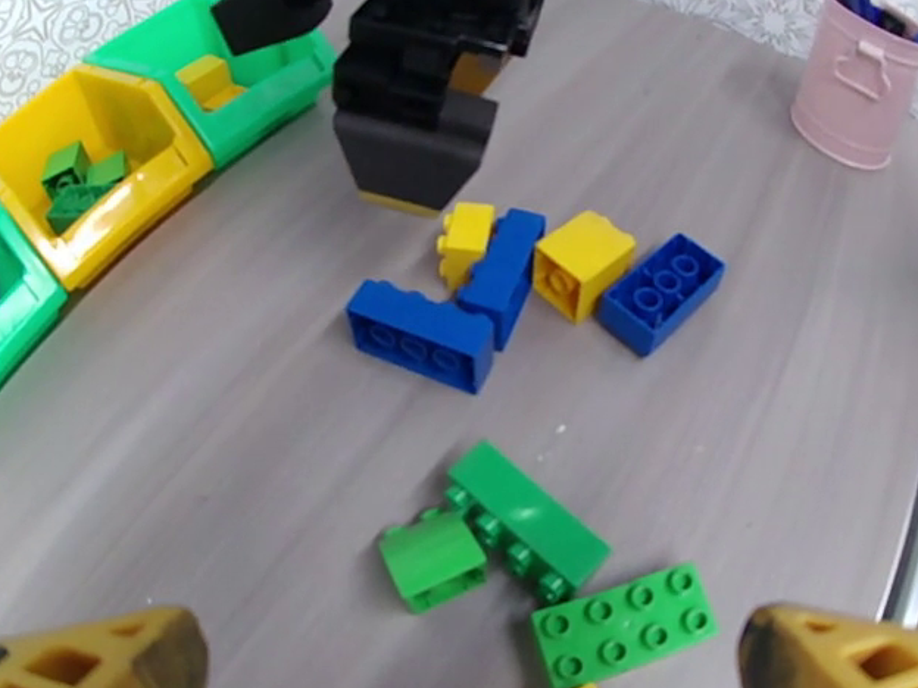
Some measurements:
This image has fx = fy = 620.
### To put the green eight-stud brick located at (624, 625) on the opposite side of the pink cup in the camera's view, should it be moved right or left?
Right

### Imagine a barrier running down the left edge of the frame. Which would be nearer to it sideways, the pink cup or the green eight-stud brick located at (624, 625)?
The green eight-stud brick

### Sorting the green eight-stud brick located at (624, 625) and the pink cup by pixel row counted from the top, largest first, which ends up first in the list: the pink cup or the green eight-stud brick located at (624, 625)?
The green eight-stud brick

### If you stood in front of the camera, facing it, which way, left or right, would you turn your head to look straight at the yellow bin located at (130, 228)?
Right

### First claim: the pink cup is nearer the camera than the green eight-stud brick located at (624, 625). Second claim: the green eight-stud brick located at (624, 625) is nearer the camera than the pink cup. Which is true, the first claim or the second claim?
The second claim

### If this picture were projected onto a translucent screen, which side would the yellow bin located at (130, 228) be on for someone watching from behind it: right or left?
Right

